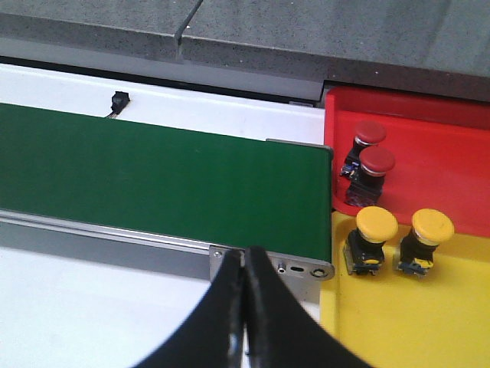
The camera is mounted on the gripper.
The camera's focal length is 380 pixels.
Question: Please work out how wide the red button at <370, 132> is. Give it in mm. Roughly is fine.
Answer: 34

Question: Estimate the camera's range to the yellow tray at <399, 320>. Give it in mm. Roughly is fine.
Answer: 367

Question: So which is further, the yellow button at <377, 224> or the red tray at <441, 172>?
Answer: red tray

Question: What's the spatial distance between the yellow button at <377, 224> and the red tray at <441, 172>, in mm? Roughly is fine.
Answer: 216

